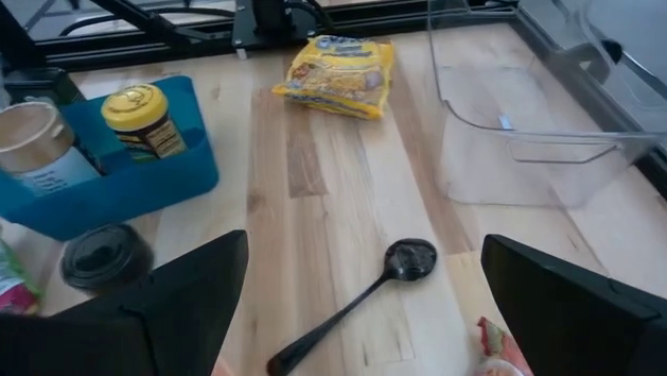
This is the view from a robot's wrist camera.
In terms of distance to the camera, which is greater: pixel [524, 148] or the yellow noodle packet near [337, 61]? The yellow noodle packet near [337, 61].
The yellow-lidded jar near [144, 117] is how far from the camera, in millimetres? 279 millimetres.
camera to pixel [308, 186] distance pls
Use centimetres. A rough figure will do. 36 centimetres.
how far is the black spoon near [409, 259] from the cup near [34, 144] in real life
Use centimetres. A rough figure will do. 31 centimetres.
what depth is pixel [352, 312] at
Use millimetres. 278 millimetres.
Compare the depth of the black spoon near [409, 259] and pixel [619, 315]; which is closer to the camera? Pixel [619, 315].
